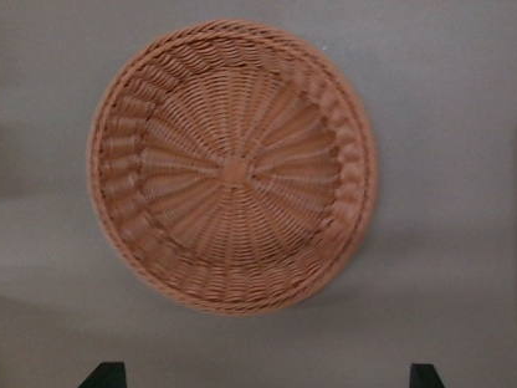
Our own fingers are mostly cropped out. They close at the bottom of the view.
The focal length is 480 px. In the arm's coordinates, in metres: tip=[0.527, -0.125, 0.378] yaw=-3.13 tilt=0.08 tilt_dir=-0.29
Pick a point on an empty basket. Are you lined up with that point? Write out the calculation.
Empty basket: at (233, 166)
Spot straight below the gripper: (319, 216)
Error right in the picture: about -0.093 m
Error up in the picture: about 0.055 m
Picture right, in the arm's axes = (cos(yaw), sin(yaw)) = (cos(-3.13), sin(-3.13)) = (-1.000, -0.012)
Picture up, in the arm's axes = (-sin(yaw), cos(yaw)) = (0.012, -1.000)
Move = error right * picture right + error up * picture up = -0.093 * (-1.000, -0.012) + 0.055 * (0.012, -1.000) = (0.094, -0.054) m
Target = tip + move = (0.527, -0.125) + (0.094, -0.054) = (0.621, -0.179) m
Distance to move = sqrt(0.094^2 + (-0.054)^2) = 0.108 m
Lined up (within 0.02 m)? 0.108 >= 0.02, so no
